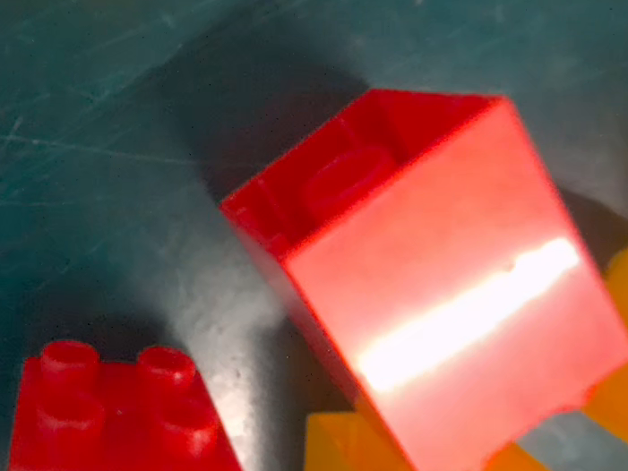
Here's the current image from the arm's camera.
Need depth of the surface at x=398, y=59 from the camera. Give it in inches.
4.3 in
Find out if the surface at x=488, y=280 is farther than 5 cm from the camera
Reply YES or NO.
YES
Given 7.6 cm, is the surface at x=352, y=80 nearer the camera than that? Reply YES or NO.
NO
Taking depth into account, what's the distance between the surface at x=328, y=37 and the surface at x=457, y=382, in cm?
5.2 cm
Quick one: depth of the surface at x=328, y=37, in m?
0.104 m
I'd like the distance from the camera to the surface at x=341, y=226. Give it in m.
0.080 m
